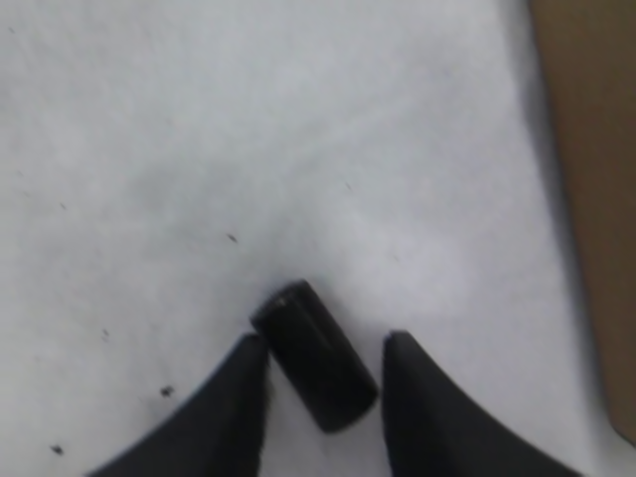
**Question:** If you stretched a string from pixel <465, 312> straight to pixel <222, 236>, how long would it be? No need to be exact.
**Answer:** about 3 inches

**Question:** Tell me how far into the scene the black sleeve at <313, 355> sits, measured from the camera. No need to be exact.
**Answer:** about 4 inches

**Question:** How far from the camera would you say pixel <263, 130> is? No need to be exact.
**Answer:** about 5 inches

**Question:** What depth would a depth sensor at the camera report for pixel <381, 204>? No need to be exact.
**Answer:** about 5 inches

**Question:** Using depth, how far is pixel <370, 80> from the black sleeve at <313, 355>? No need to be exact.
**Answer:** about 3 inches

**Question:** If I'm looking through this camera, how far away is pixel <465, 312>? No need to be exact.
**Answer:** about 5 inches

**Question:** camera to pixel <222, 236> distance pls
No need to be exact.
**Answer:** about 5 inches

